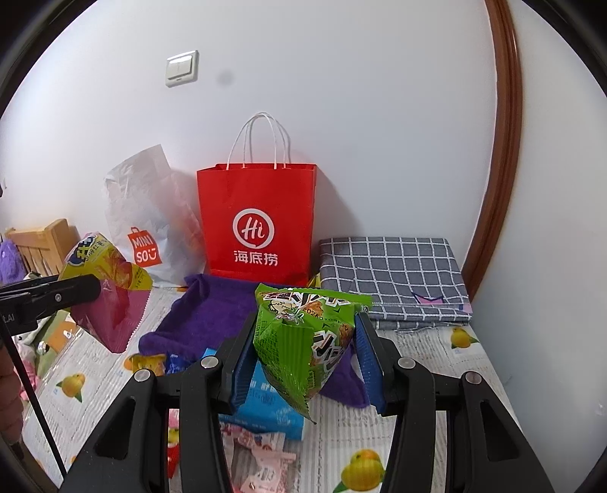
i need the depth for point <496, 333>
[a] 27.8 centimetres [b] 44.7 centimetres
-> b
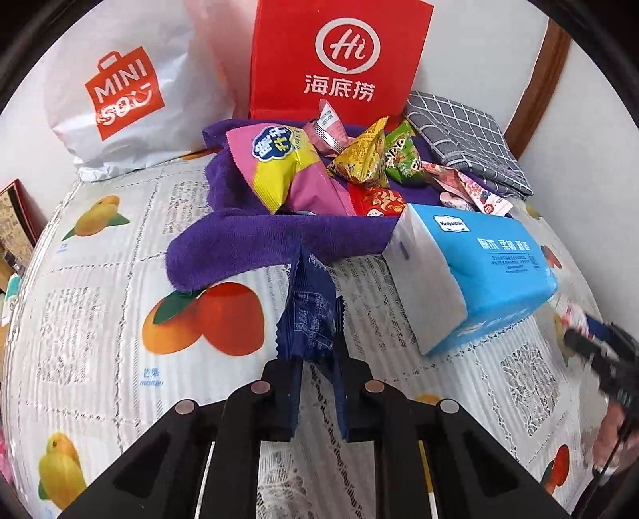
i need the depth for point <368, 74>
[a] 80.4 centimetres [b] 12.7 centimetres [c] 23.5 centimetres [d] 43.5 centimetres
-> c
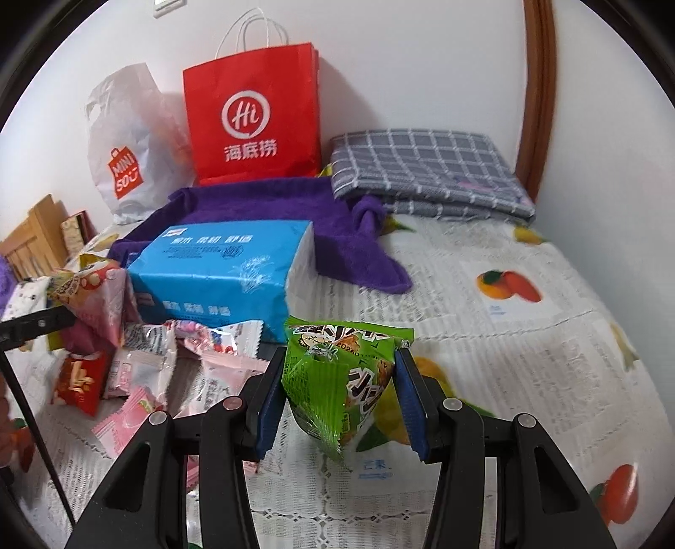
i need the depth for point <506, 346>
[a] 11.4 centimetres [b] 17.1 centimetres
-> b
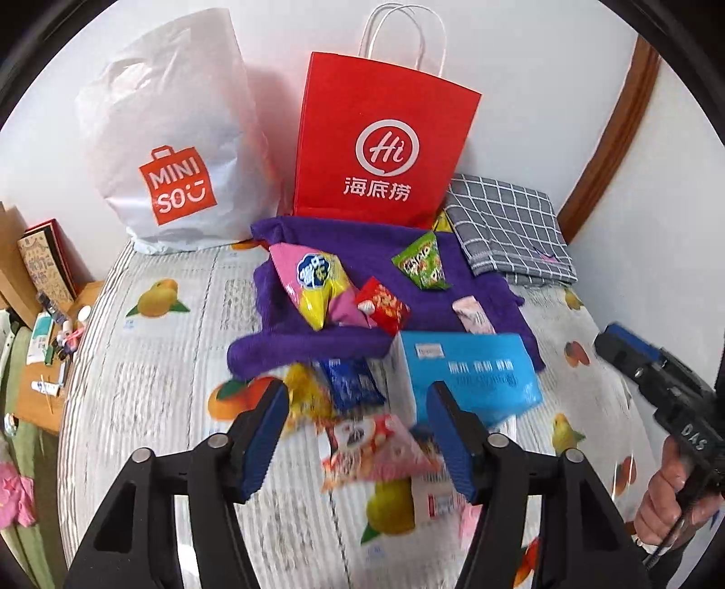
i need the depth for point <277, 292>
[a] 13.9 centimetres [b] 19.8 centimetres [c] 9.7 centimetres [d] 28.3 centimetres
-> d
